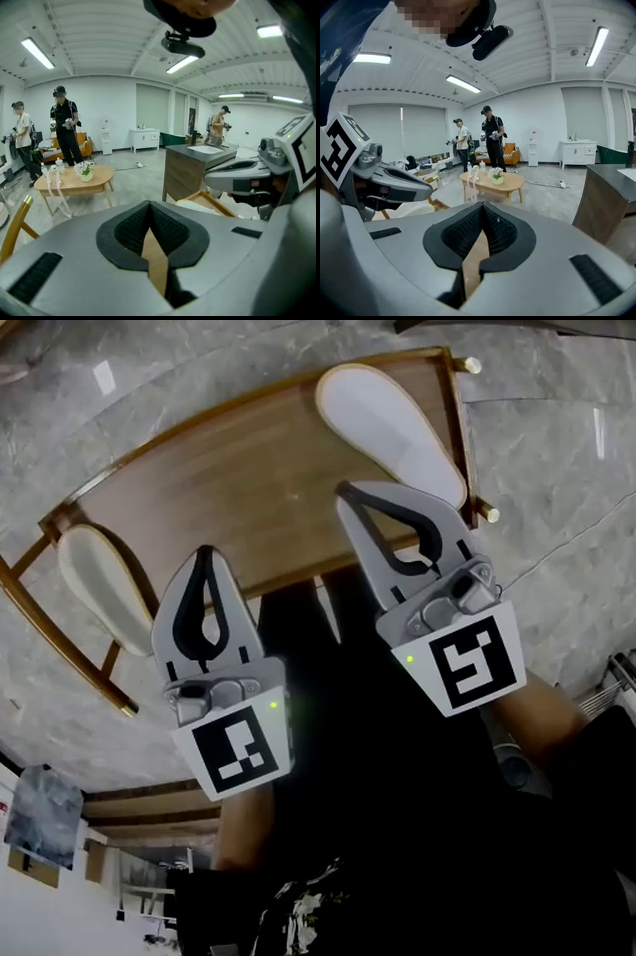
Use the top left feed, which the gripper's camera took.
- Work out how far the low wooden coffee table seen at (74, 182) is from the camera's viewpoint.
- 69.7 centimeters.
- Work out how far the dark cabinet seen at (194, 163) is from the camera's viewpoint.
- 68.7 centimeters.
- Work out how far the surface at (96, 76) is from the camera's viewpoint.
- 198.4 centimeters.
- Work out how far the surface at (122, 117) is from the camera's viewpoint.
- 288.2 centimeters.
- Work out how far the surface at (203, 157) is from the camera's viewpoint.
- 69.5 centimeters.
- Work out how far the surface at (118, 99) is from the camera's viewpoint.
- 261.5 centimeters.
